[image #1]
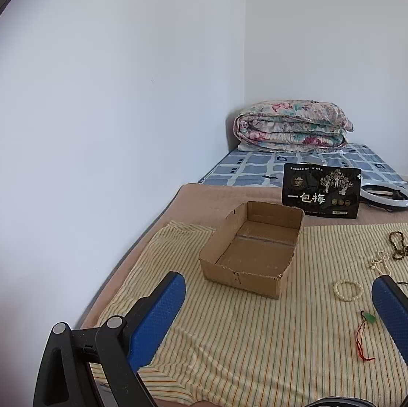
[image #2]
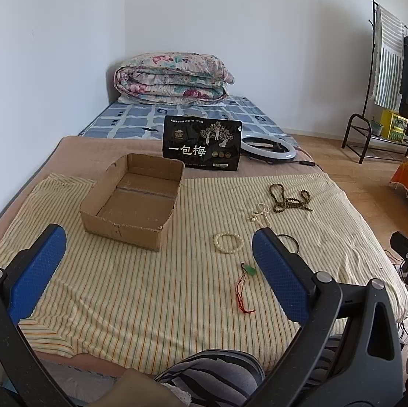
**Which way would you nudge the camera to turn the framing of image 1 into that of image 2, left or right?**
right

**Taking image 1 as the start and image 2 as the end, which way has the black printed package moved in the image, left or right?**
left

